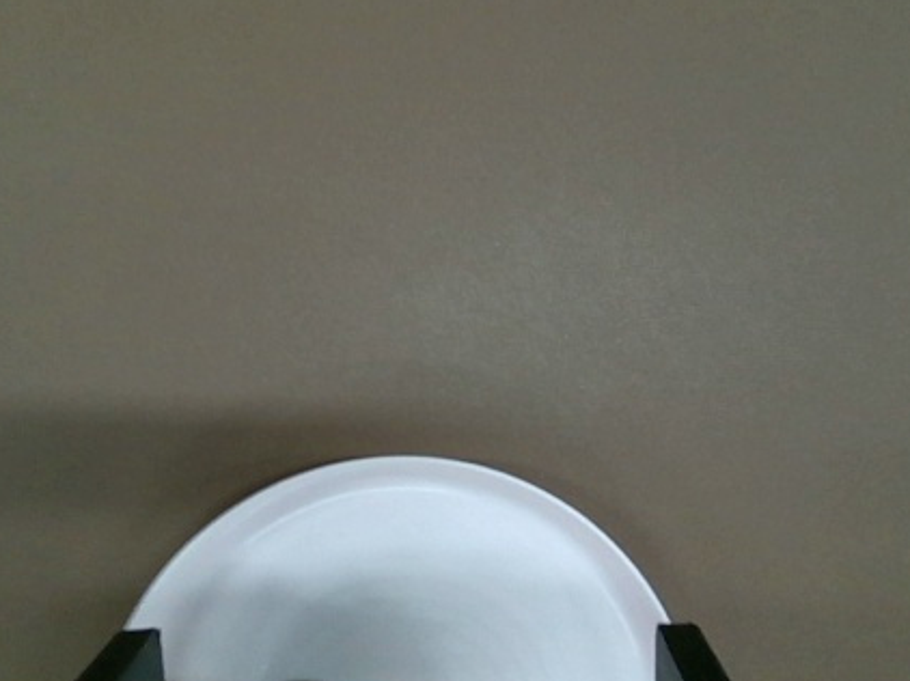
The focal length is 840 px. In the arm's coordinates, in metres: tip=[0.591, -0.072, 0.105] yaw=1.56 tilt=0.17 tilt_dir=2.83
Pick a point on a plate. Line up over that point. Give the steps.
Plate: pixel (428, 591)
Going straight down, the gripper lands at: (411, 537)
Offset right in the picture ≈ 0.005 m
Offset up in the picture ≈ -0.018 m
Picture right, in the arm's axes = (cos(yaw), sin(yaw)) = (cos(1.56), sin(1.56)) = (0.011, 1.000)
Picture up, in the arm's axes = (-sin(yaw), cos(yaw)) = (-1.000, 0.011)
Move = offset right × picture right + offset up × picture up = 0.005 × (0.011, 1.000) + (-0.018) × (-1.000, 0.011) = (0.018, 0.005) m
New position = tip + move = (0.591, -0.072) + (0.018, 0.005) = (0.609, -0.067) m
Length of the move = √(0.018² + 0.005²) = 0.019 m
Lined up before moving (within 0.02 m)? 0.019 < 0.02, so yes
